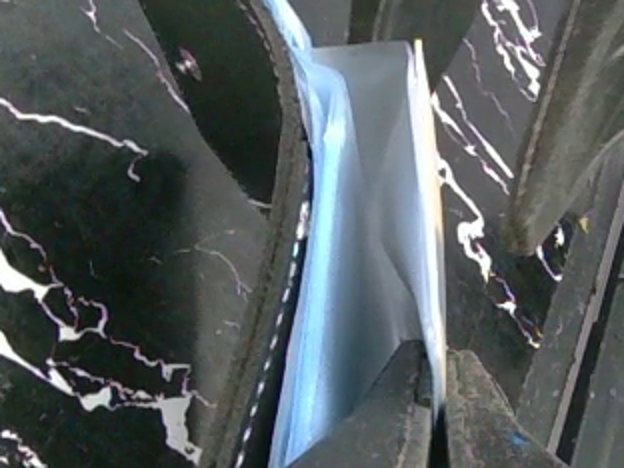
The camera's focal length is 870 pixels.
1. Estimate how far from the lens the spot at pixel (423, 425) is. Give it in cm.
Approximately 10.5 cm.
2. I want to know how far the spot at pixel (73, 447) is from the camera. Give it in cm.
Approximately 20.7 cm.
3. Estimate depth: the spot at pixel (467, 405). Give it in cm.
Approximately 10.8 cm.
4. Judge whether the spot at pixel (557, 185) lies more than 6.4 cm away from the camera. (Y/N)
Y.
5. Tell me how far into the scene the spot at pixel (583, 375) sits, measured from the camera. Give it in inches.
Approximately 13.7 in.
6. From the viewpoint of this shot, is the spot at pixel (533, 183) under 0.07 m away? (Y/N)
N.
